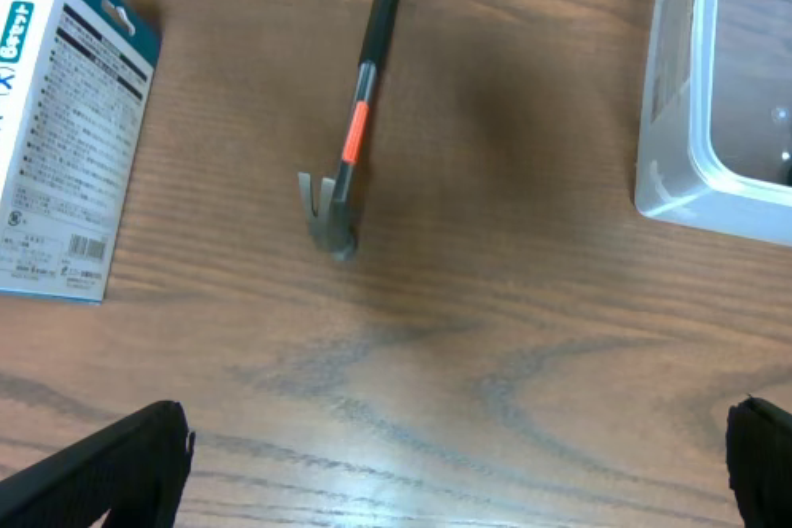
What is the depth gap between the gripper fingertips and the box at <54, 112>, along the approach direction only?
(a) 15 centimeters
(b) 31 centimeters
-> a
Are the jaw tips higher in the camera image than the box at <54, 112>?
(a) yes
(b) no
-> b
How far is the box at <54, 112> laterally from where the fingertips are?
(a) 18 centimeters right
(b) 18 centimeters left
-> b
